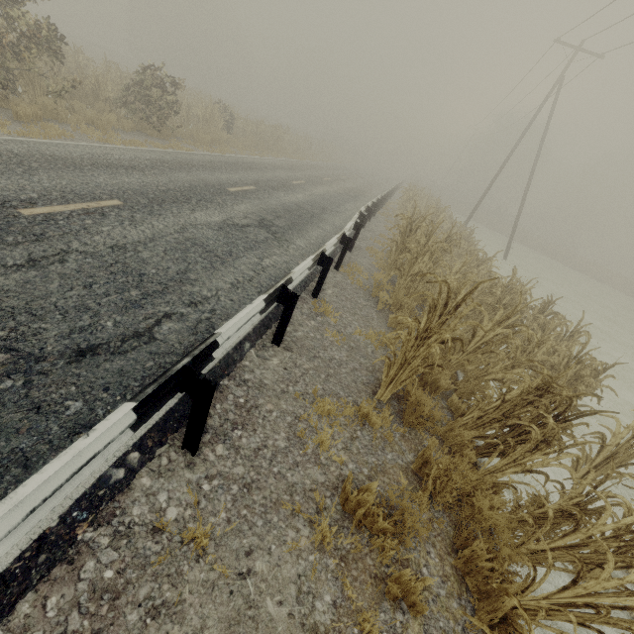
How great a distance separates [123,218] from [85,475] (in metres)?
5.04

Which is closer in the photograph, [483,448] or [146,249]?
[483,448]

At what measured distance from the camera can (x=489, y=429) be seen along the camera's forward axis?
14.3ft

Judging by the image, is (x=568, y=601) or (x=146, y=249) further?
(x=146, y=249)

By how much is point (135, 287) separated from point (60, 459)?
9.88 feet

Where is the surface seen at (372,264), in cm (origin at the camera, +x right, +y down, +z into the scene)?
(172, -160, 973)

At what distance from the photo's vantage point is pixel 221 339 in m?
2.97

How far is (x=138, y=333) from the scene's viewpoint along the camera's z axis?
3580mm

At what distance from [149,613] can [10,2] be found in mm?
15458

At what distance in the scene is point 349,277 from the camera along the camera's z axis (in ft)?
26.2

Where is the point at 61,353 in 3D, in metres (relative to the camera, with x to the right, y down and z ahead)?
(-2.42, 0.34, 3.00)

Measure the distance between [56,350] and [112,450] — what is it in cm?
162

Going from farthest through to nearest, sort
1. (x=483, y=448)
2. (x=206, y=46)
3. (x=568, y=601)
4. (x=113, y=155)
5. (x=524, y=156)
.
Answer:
1. (x=524, y=156)
2. (x=206, y=46)
3. (x=113, y=155)
4. (x=483, y=448)
5. (x=568, y=601)

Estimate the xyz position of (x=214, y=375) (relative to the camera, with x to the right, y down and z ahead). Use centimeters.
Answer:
(-117, 67, 361)

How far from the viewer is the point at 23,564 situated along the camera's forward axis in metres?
1.87

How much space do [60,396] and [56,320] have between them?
1.02 meters

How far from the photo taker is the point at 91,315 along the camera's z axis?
352cm

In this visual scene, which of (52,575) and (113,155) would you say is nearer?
(52,575)

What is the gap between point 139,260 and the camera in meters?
4.73

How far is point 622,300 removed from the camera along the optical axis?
111 feet

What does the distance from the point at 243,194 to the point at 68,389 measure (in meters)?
8.36

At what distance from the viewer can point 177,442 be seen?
2895 mm

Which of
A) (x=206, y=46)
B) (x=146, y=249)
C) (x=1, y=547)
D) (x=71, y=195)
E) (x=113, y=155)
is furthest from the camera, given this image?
(x=206, y=46)
